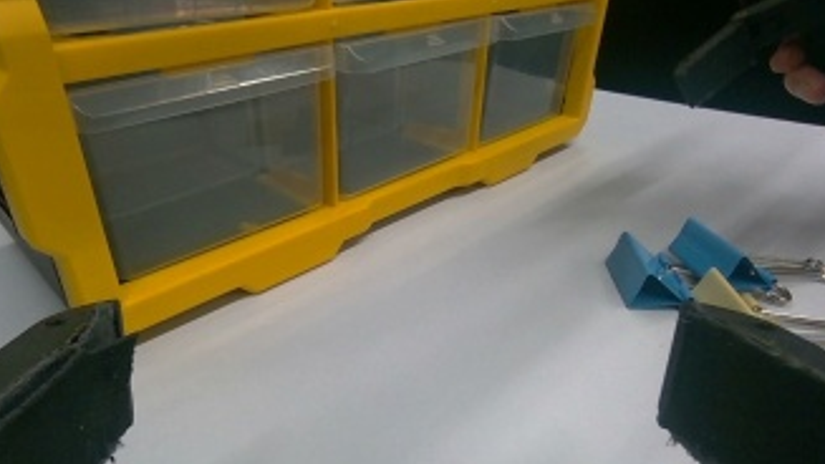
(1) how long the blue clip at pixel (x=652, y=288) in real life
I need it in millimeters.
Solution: 37 millimeters
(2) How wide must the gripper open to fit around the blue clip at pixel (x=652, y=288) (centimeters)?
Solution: 2.6 centimeters
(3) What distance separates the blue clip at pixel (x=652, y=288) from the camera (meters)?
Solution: 0.257 meters
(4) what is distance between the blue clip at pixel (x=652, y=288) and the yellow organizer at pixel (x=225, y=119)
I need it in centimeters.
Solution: 21.0 centimeters
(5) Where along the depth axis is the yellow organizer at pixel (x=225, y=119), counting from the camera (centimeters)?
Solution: 23.2 centimeters
